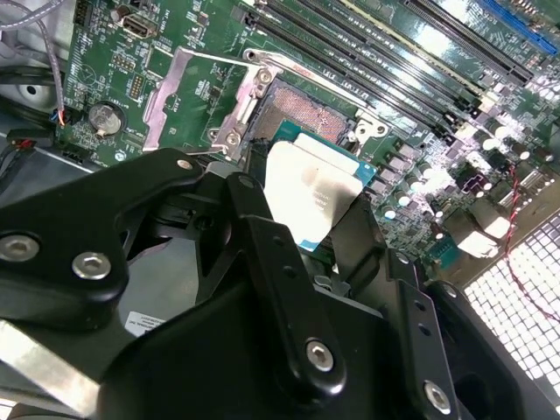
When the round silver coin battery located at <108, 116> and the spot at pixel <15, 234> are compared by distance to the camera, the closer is the spot at pixel <15, 234>.
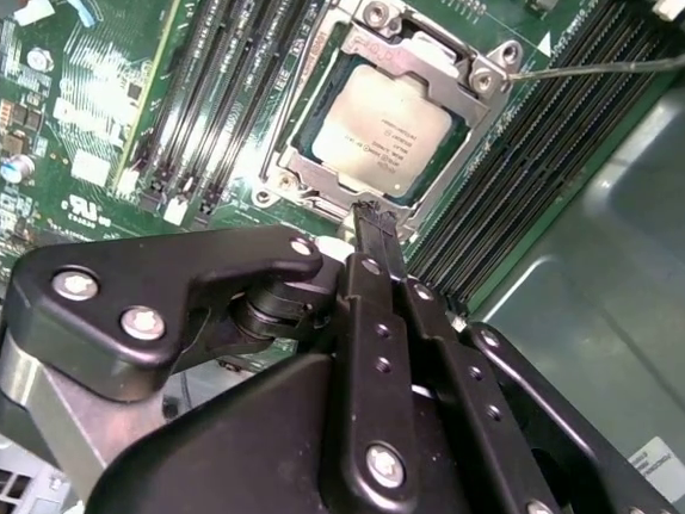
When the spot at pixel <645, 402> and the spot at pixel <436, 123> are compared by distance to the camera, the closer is the spot at pixel <645, 402>.
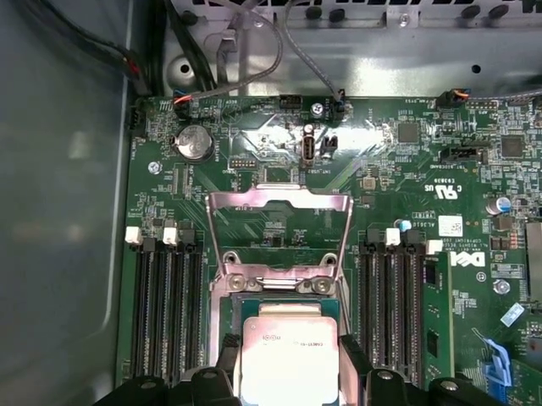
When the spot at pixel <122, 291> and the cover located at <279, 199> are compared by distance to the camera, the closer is the cover located at <279, 199>.
